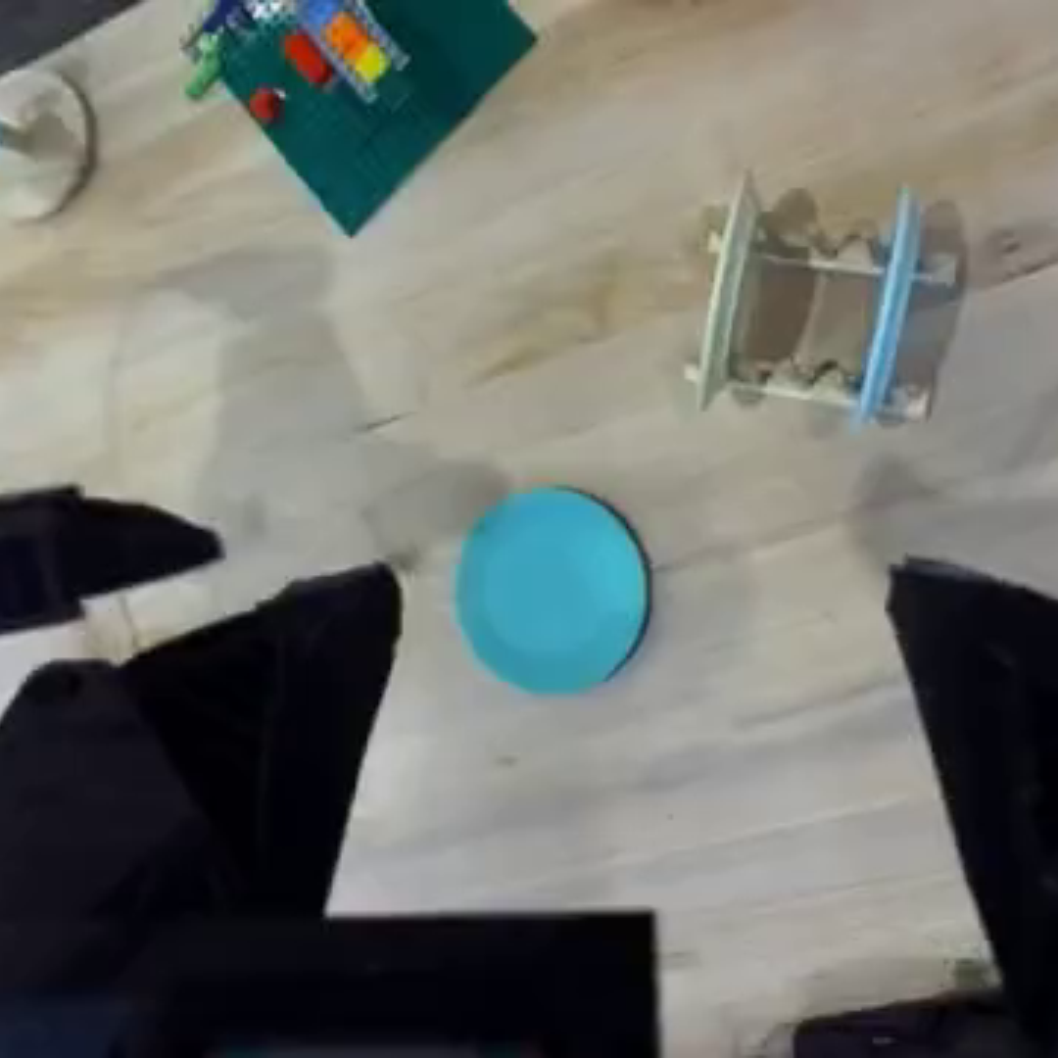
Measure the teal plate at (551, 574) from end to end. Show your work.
Physical size ≈ 11.3 cm
Edges: (552, 489), (552, 692)
Size in pixels = 692 − 489 = 203 px
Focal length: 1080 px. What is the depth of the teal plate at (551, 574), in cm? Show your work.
Depth = focal length × physical size ÷ size in pixels = 1080 × 11.3 ÷ 203 = 60.1 cm
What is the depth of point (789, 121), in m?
0.569
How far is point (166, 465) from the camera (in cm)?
68.6
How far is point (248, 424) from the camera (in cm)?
66.8
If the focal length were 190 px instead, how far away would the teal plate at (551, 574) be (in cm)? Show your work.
Depth = focal length × physical size ÷ size in pixels = 190 × 11.3 ÷ 203 = 10.6 cm
